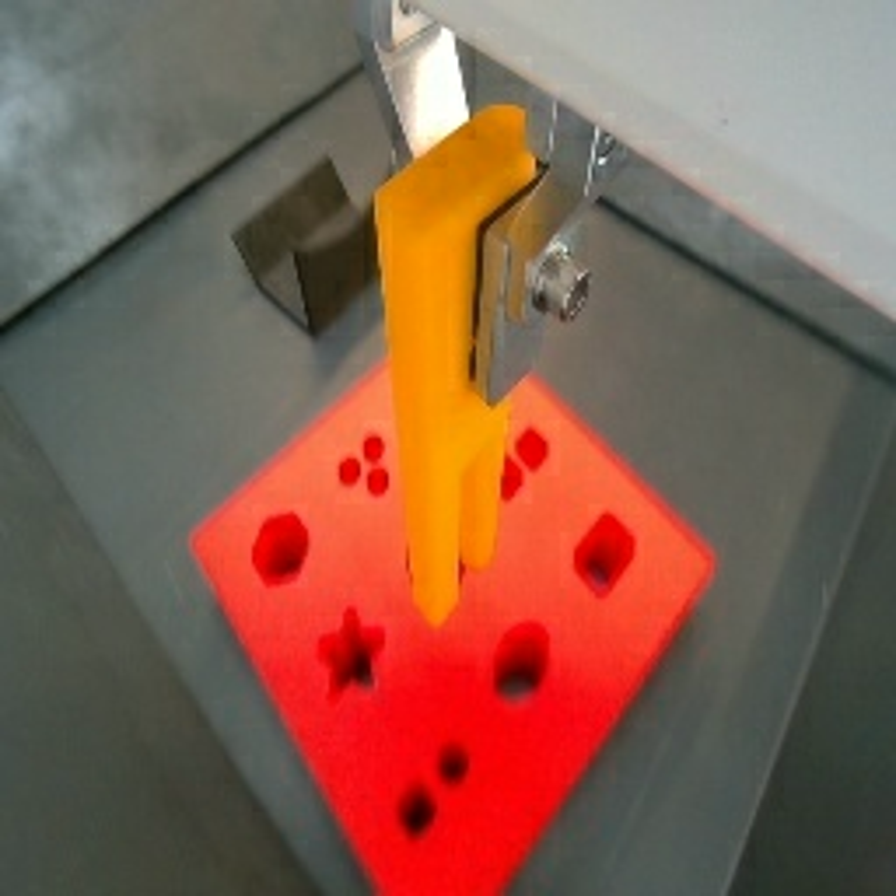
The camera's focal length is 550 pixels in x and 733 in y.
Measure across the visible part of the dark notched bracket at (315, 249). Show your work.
Real size ~ 11.1 cm
Edge pixels: (274, 199), (354, 297)
Apparent size = sqrt((354 - 274)**2 + (297 - 199)**2) = 127 px
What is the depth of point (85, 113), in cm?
52.7
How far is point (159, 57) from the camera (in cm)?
56.2
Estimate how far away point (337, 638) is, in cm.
31.2
